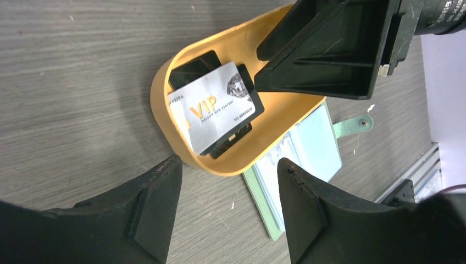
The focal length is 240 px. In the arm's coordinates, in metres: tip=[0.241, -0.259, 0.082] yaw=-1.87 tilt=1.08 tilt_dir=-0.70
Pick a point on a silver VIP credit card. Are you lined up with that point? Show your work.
Silver VIP credit card: pixel (213, 106)
Going straight down, the gripper lands at: (208, 160)
Gap right in the picture ≈ 0.022 m
Gap up in the picture ≈ 0.045 m
Picture right, in the arm's axes = (cos(yaw), sin(yaw)) = (cos(-1.87), sin(-1.87)) = (-0.295, -0.956)
Picture up, in the arm's axes = (-sin(yaw), cos(yaw)) = (0.956, -0.295)
Move = gap right × picture right + gap up × picture up = 0.022 × (-0.295, -0.956) + 0.045 × (0.956, -0.295) = (0.037, -0.034) m
Target = tip + move = (0.241, -0.259) + (0.037, -0.034) = (0.278, -0.293) m
Distance to move = √(0.037² + (-0.034)²) = 0.050 m
Lined up (within 0.02 m)? 0.050 ≥ 0.02, so no
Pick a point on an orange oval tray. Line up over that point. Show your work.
Orange oval tray: pixel (165, 117)
Going straight down, the gripper lands at: (208, 160)
Gap right in the picture ≈ -0.030 m
Gap up in the picture ≈ 0.029 m
Picture right, in the arm's axes = (cos(yaw), sin(yaw)) = (cos(-1.87), sin(-1.87)) = (-0.295, -0.956)
Picture up, in the arm's axes = (-sin(yaw), cos(yaw)) = (0.956, -0.295)
Move = gap right × picture right + gap up × picture up = -0.030 × (-0.295, -0.956) + 0.029 × (0.956, -0.295) = (0.037, 0.020) m
Target = tip + move = (0.241, -0.259) + (0.037, 0.020) = (0.278, -0.239) m
Distance to move = √(0.037² + 0.020²) = 0.042 m
Lined up before the move (within 0.02 m)? 0.042 ≥ 0.02, so no
